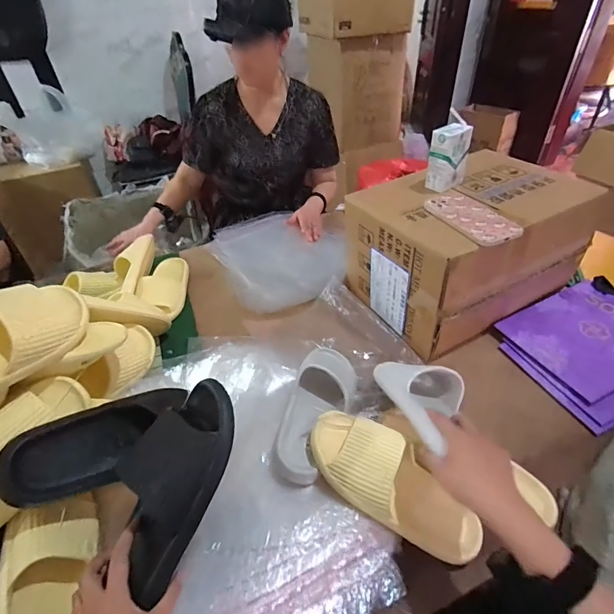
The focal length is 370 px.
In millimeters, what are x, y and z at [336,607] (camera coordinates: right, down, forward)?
(33, 341, 417)

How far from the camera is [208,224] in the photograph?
128.0 cm

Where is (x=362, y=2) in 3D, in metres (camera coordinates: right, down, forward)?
(0.228, -1.247, 1.501)

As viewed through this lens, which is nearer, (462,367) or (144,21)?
(462,367)

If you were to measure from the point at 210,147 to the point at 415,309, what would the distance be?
81.3 centimetres

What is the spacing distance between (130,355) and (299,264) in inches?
21.67

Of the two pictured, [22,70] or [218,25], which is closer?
[218,25]

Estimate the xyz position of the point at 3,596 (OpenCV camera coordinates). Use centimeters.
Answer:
(-31.7, 30.4, 38.4)

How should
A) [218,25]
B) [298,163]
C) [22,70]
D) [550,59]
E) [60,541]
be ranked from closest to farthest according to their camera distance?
[60,541], [218,25], [298,163], [22,70], [550,59]

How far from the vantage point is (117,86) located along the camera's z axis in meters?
1.888

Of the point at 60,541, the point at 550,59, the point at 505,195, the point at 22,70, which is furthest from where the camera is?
the point at 550,59

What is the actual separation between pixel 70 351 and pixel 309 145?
894 millimetres

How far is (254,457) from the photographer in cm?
53.7

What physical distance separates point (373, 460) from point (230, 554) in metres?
0.208

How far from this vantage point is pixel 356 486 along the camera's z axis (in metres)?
0.477

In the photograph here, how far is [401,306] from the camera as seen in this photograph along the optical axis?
0.698m

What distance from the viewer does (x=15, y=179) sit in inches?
69.79

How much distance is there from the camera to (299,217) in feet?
3.446

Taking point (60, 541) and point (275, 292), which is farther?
point (275, 292)

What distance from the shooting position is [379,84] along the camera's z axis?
67.01 inches

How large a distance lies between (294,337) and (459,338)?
317 millimetres

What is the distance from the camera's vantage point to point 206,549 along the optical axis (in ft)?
1.446

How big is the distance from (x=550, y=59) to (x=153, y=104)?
2.274 m
